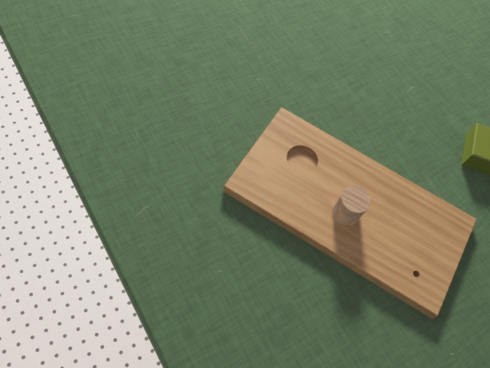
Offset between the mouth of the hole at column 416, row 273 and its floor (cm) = 0.6cm
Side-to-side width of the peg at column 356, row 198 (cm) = 2.0cm
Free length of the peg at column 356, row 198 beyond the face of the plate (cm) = 2.2cm
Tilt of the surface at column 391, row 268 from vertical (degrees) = 90°
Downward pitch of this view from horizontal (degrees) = 62°
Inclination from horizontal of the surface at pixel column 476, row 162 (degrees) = 90°
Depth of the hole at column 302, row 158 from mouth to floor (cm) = 0.4cm
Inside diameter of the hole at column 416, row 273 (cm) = 0.5cm
